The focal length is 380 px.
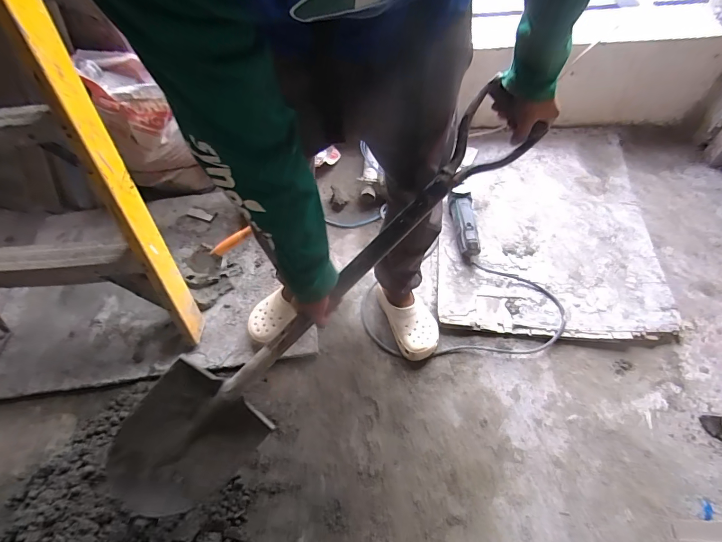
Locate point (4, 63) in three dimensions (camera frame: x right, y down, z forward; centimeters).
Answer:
(-111.3, -64.8, 118.2)

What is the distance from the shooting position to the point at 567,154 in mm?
1283

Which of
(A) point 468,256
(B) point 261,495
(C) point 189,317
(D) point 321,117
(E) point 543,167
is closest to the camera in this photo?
(D) point 321,117

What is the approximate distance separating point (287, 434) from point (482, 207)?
34.11 inches

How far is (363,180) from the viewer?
1228 millimetres

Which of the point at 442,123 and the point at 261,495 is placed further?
the point at 261,495

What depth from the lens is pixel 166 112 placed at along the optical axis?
106.2 centimetres

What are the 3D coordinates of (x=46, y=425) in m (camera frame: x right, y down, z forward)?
(-0.763, 0.374, 0.916)

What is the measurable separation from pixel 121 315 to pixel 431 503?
0.943 m

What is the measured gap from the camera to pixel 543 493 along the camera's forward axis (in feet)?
2.554

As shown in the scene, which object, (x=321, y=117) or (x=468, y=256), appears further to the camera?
(x=468, y=256)

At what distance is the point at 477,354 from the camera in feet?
3.141

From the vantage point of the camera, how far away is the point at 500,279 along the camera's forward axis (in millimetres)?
1055

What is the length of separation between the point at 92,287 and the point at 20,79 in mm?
721

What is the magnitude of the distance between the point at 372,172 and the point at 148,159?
0.678 m

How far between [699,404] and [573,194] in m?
0.640

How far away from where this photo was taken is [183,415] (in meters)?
0.709

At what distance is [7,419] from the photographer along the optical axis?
942 millimetres

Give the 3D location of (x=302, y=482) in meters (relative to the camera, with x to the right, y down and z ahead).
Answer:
(-0.126, 0.456, 0.817)

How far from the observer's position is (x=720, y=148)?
1.074 metres

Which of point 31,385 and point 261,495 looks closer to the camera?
point 261,495

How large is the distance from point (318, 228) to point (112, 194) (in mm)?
478

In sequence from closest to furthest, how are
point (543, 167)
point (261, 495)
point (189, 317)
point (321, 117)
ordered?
point (321, 117)
point (261, 495)
point (189, 317)
point (543, 167)
